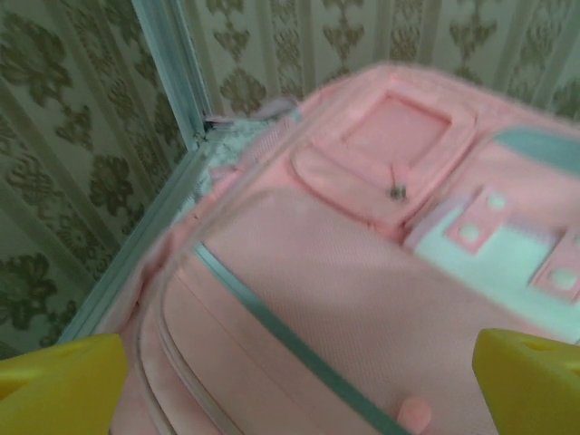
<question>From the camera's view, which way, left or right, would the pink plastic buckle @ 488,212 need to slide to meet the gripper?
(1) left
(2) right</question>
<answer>1</answer>
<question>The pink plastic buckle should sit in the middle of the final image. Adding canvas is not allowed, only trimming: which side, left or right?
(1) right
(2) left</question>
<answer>2</answer>
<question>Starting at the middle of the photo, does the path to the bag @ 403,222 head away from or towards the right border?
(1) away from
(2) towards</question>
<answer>2</answer>
